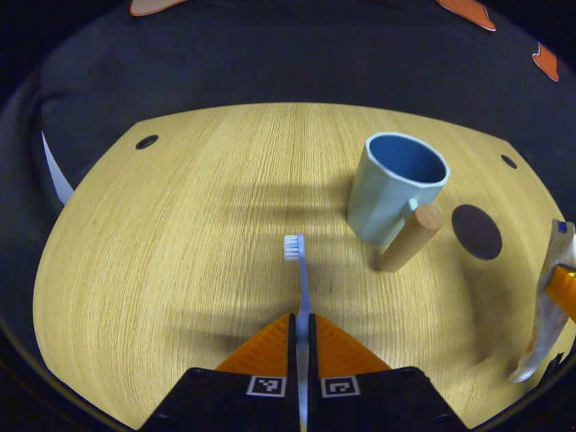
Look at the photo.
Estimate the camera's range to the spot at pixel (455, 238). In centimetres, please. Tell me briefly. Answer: I'd say 21 cm.
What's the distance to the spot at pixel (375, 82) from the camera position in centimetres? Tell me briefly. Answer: Roughly 38 cm from the viewpoint.
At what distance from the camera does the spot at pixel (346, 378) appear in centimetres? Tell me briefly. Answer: The spot at pixel (346, 378) sits about 6 cm away.
